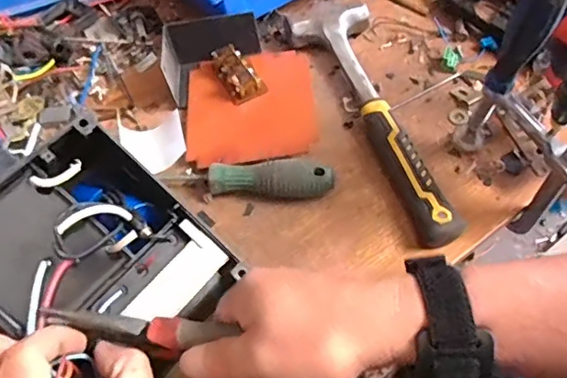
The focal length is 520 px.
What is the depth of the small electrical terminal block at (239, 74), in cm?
53.3
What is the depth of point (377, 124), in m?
0.49
